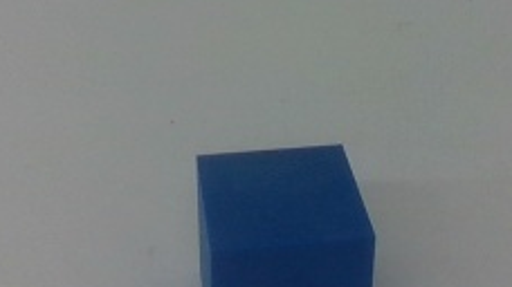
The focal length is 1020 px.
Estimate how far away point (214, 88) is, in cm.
49.0
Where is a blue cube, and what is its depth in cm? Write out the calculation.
Position in the image: (286, 229)
Edge pixels: (200, 264), (374, 251)
Apparent span = √((374 − 200)² + (264 − 251)²) = 174 px
Physical span ≈ 5.3 cm
Depth = focal length × physical span / apparent span = 1020 × 5.3 / 174 = 31.1 cm
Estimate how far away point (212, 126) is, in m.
0.46
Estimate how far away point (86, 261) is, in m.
0.38
